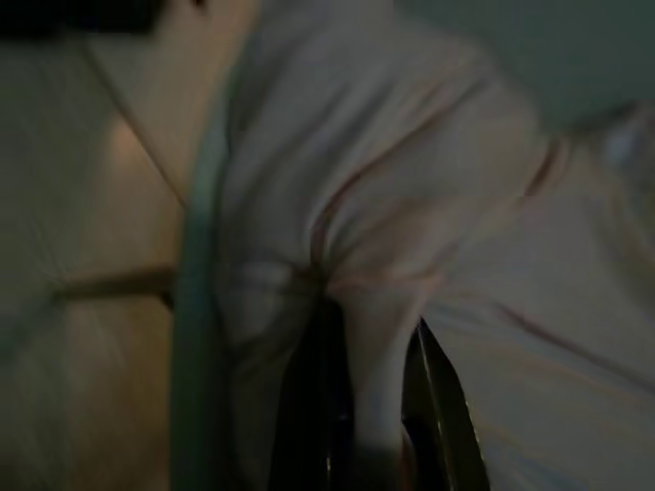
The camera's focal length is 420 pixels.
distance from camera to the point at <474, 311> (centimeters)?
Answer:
Approximately 11.0cm.
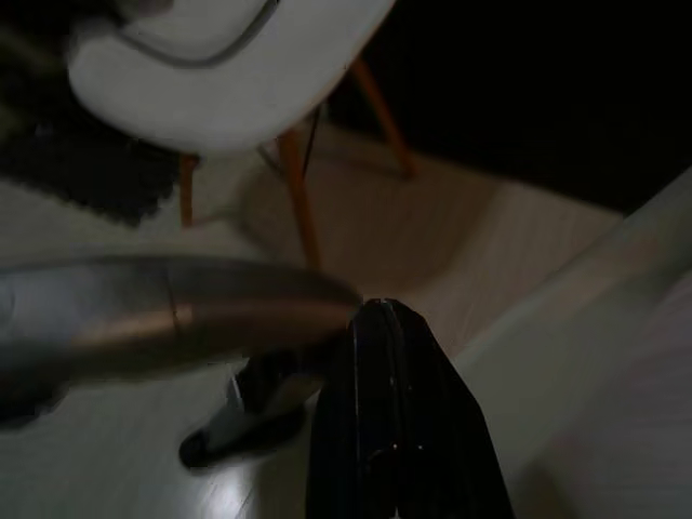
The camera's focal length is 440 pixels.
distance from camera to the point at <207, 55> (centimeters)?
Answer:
Approximately 51.5cm.
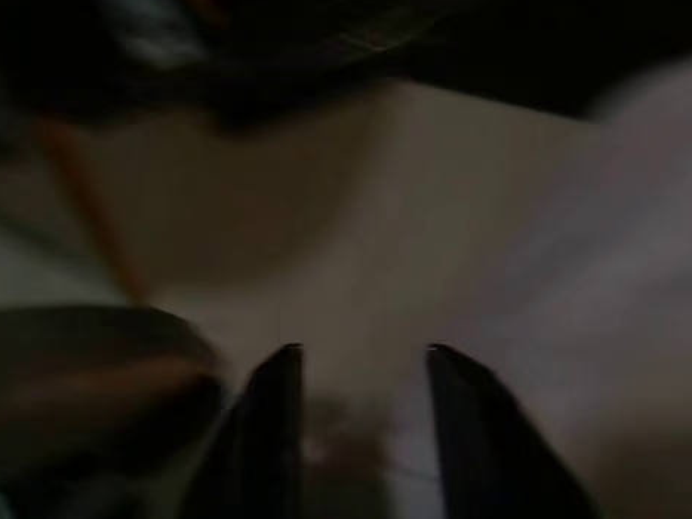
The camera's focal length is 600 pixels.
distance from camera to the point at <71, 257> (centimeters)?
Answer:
Approximately 81.5cm.
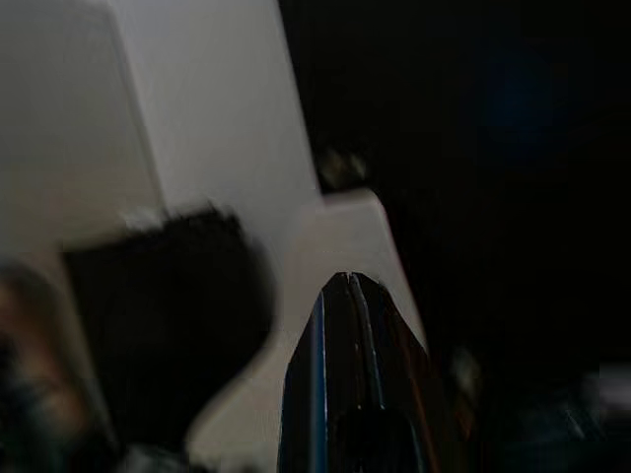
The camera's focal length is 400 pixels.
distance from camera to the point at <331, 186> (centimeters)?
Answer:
Approximately 96.8cm.
